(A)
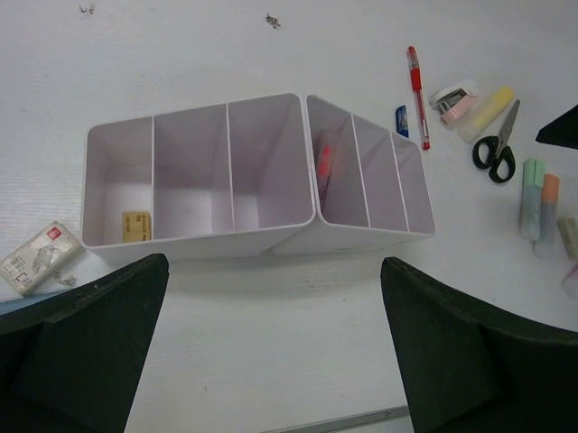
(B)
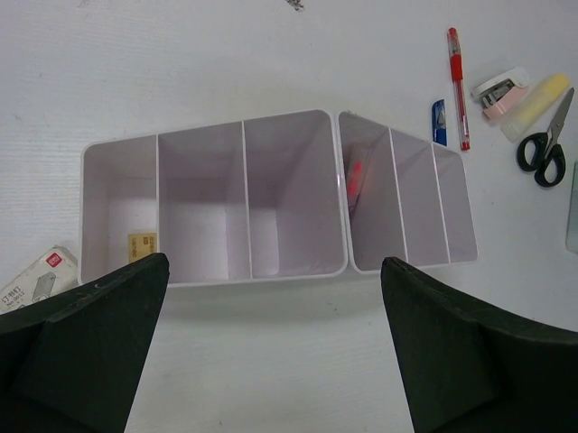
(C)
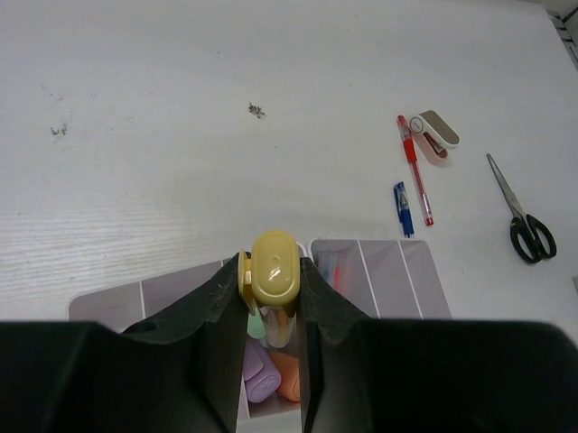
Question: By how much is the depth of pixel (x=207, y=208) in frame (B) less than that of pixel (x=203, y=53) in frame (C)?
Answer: 10.6 cm

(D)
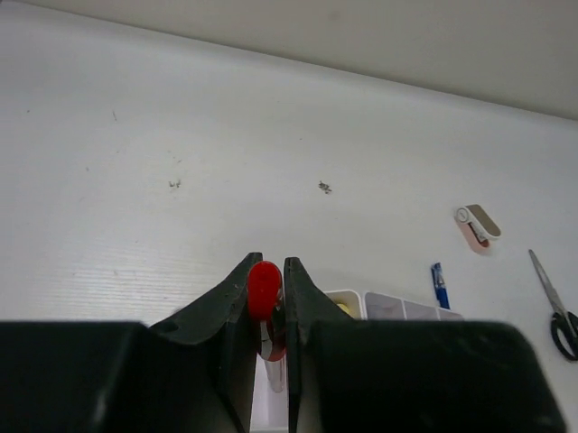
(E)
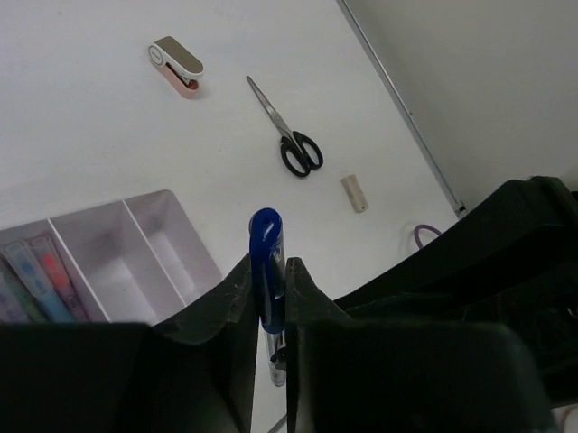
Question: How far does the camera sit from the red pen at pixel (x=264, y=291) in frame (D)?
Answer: 10.6 cm

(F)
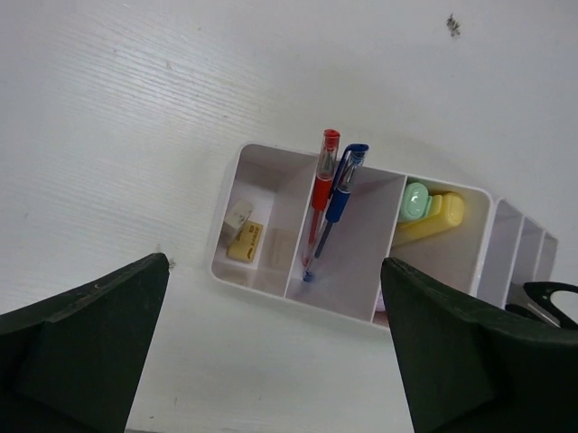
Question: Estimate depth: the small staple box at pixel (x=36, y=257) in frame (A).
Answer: 27.1 cm

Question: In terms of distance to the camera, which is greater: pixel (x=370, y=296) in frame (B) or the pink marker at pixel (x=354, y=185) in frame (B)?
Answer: pixel (x=370, y=296) in frame (B)

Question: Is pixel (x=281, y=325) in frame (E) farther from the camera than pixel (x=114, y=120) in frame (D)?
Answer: no

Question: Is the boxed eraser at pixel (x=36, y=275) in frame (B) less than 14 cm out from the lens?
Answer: no

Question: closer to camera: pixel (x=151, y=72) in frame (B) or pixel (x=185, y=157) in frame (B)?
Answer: pixel (x=185, y=157) in frame (B)

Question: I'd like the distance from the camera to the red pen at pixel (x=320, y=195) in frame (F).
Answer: 22.8 cm

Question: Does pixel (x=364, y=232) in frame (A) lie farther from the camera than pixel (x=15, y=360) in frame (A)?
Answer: yes

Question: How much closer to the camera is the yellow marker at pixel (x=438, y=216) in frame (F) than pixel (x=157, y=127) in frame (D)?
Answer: 25.1 cm

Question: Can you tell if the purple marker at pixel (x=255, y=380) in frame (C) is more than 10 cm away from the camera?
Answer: yes

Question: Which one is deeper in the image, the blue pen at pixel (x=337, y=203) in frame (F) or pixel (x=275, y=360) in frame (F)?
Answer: pixel (x=275, y=360) in frame (F)

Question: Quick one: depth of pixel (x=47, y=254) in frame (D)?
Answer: 36.1 cm

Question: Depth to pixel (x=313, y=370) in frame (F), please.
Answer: 32.3 cm

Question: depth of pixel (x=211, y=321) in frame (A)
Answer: 31.1 cm

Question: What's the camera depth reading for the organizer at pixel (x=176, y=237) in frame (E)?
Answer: 33.0 cm

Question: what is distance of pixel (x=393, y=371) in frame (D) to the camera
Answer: 3.1 cm

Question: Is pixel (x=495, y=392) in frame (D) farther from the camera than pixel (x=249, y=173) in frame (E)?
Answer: no

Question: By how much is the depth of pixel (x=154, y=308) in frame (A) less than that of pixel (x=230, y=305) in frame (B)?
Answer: 15.8 cm

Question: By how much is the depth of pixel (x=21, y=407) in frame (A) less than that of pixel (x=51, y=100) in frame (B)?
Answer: 21.8 cm

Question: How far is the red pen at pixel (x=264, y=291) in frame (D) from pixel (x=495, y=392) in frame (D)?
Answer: 8.0 cm

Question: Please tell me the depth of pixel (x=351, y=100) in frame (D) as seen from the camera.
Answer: 59.1 cm

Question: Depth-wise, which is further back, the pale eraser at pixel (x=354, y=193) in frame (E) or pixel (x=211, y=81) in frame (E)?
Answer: the pale eraser at pixel (x=354, y=193) in frame (E)

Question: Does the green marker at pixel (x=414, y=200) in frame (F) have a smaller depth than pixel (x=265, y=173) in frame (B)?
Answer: yes

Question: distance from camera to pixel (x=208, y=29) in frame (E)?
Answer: 46.3 cm

